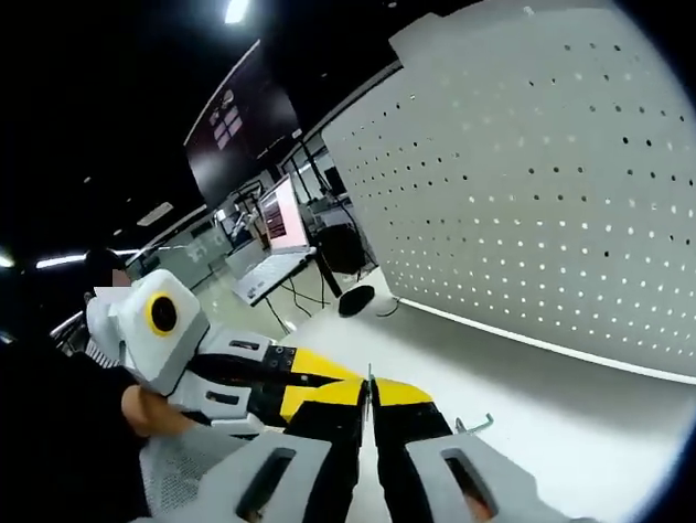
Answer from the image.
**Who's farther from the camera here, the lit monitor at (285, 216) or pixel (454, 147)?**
The lit monitor at (285, 216) is further.

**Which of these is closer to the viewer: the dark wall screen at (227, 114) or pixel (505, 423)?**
Pixel (505, 423) is in front.

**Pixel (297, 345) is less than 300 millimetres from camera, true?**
No

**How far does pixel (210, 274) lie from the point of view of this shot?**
Roughly 4778 millimetres from the viewpoint.

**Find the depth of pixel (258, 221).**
Around 4089 millimetres.

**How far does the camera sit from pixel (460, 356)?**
Around 288 millimetres.

